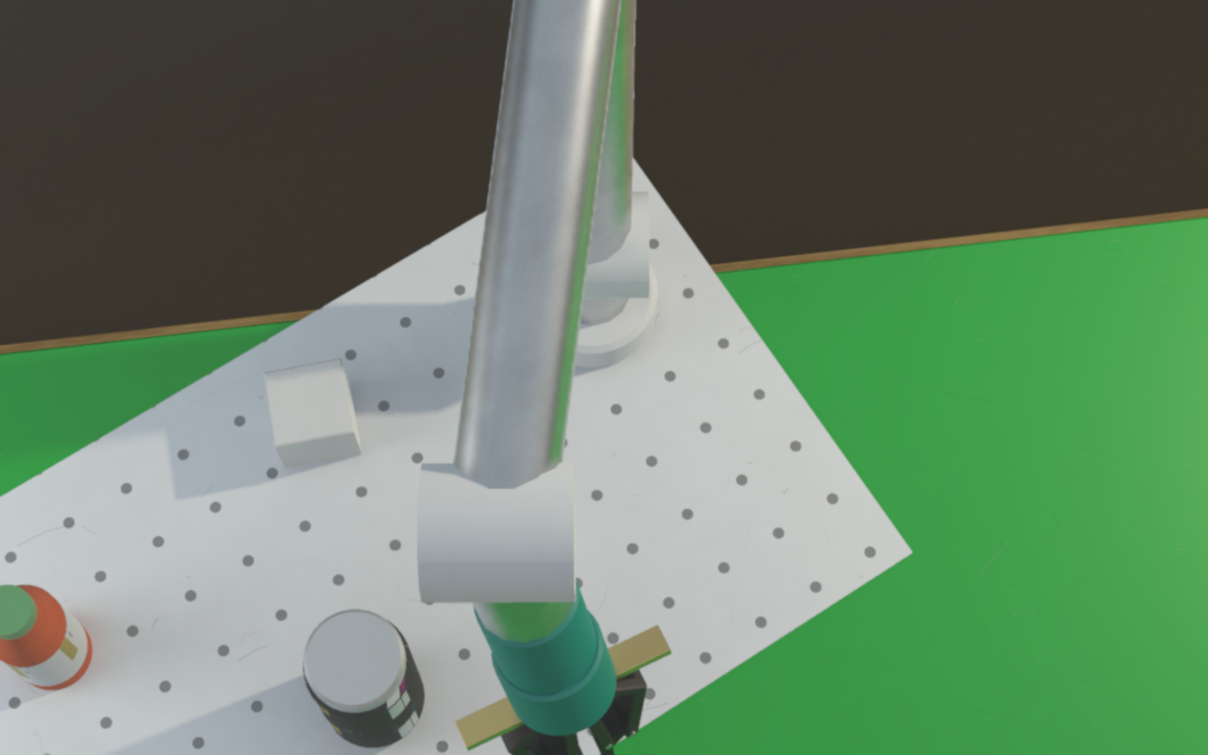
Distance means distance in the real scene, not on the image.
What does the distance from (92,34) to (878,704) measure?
2.374 feet

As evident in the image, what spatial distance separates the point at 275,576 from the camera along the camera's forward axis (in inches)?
56.88

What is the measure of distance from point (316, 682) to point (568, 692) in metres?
0.201

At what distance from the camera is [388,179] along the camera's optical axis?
74.99 inches

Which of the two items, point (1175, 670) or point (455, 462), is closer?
point (455, 462)

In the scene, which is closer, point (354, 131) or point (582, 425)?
point (582, 425)

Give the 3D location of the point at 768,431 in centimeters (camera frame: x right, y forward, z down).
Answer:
(10.7, 147.5, 3.5)

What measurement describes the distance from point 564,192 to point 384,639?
368mm

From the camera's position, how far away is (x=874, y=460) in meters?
1.470

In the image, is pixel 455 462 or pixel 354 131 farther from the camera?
pixel 354 131

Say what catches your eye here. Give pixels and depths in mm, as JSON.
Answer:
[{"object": "block", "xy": [312, 413], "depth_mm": 1427}]

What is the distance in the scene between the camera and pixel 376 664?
1.298m

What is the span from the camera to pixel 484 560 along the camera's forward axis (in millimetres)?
1025

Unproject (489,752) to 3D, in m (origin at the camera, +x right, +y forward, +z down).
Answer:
(-0.071, 1.408, 0.233)

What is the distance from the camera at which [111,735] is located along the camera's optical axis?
1412 millimetres

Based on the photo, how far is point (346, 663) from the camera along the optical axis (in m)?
1.298

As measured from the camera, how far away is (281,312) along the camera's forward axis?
2.165 meters

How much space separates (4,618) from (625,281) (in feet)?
1.365
